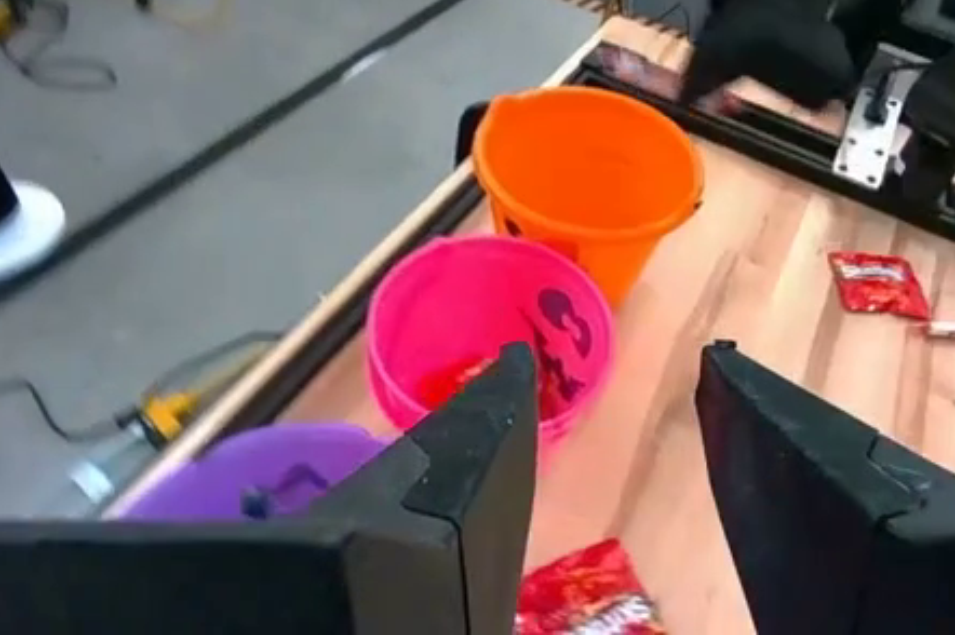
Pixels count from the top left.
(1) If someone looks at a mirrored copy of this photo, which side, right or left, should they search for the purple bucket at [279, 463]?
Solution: right
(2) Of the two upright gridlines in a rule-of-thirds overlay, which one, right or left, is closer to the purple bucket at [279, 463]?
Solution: left
